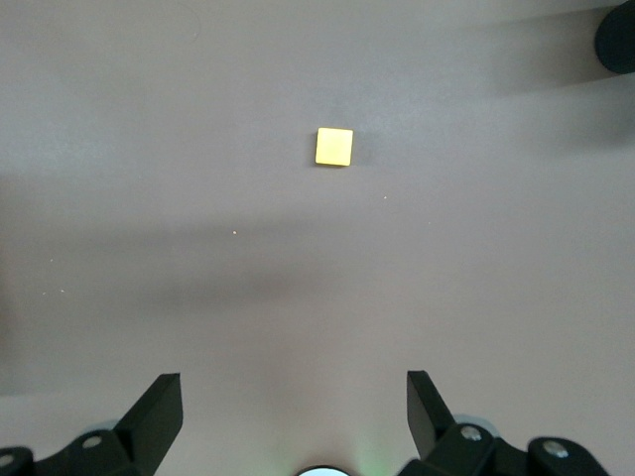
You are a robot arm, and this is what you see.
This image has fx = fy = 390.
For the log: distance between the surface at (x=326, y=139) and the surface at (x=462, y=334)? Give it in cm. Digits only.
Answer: 39.6
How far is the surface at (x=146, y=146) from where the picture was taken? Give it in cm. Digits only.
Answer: 59.6
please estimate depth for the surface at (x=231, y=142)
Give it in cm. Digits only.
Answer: 59.3
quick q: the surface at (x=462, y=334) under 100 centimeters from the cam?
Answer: yes
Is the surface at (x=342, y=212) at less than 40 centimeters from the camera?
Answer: no
